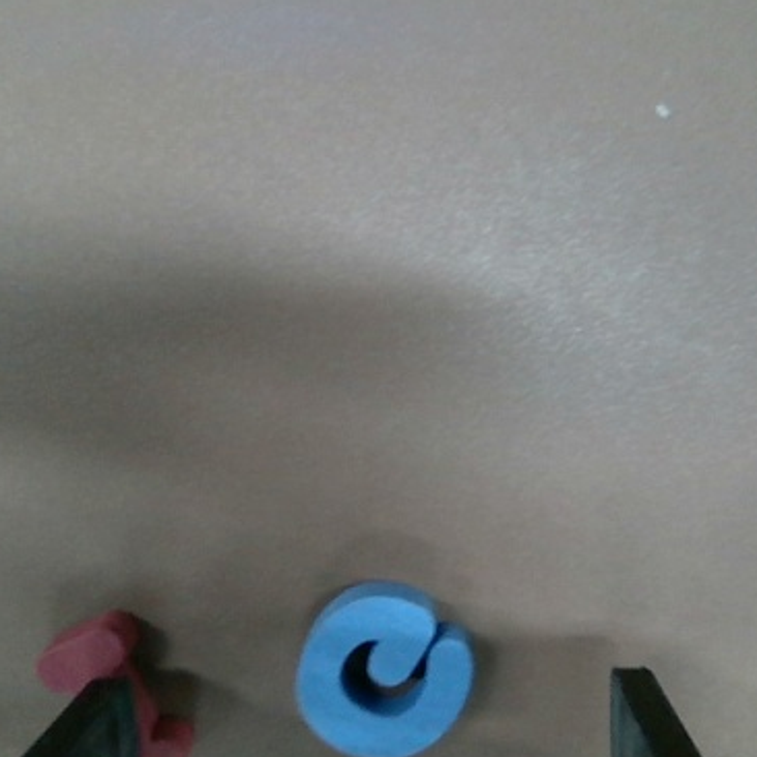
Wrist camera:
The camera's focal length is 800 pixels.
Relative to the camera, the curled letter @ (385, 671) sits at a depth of 14.4 cm.
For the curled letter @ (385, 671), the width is 3.2 cm.
